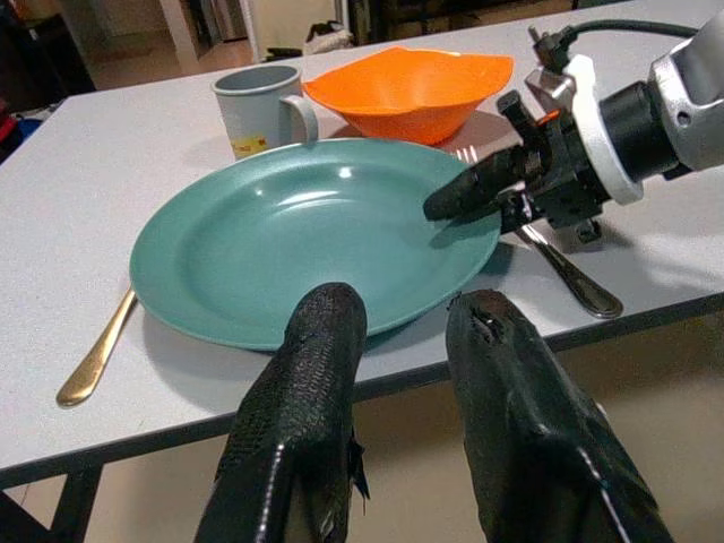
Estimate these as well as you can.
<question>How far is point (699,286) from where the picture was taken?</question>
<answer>256 millimetres</answer>
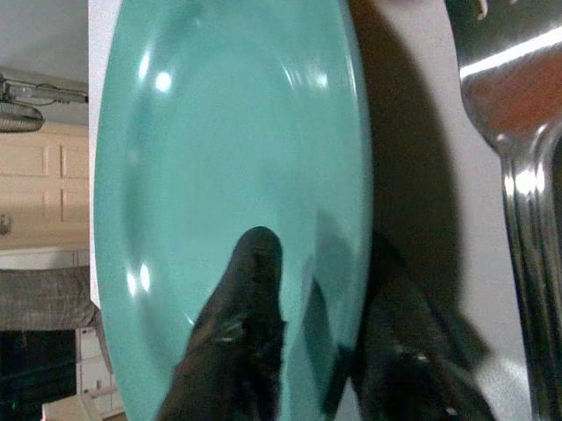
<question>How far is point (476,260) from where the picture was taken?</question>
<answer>82 millimetres</answer>
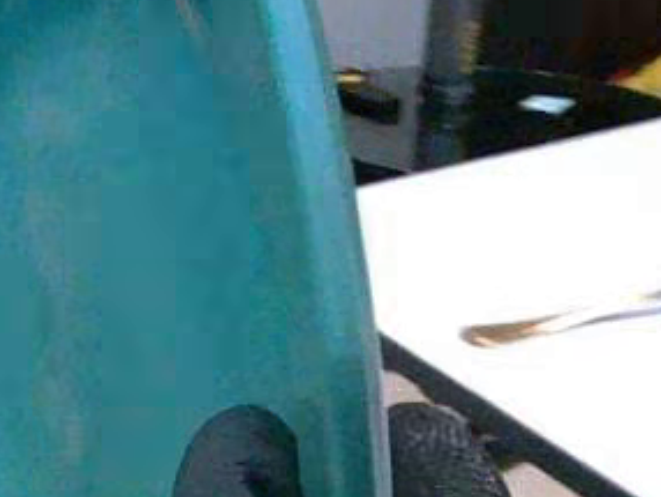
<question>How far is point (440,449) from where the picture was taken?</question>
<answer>81 millimetres</answer>
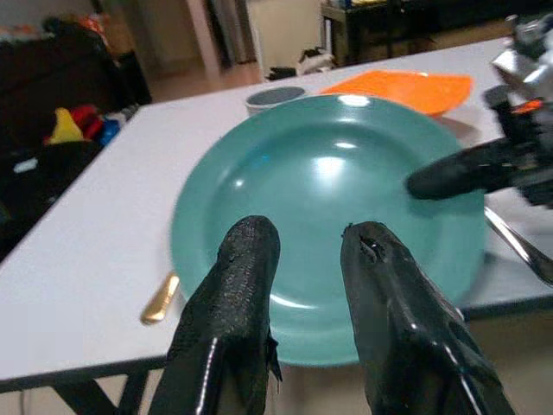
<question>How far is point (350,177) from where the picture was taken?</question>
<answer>292 millimetres</answer>
